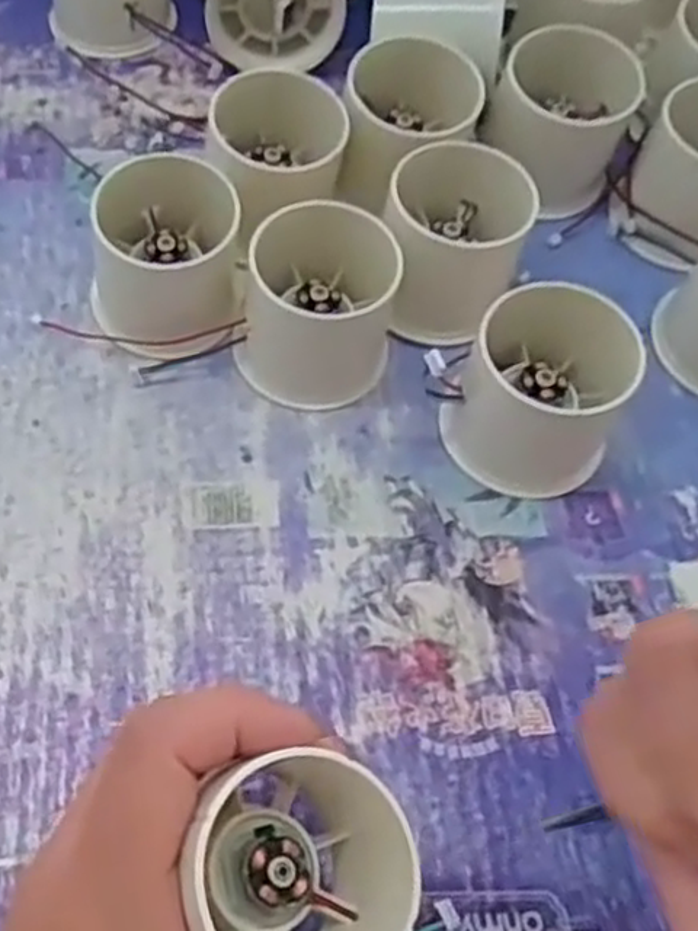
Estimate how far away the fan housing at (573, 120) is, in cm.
38.6
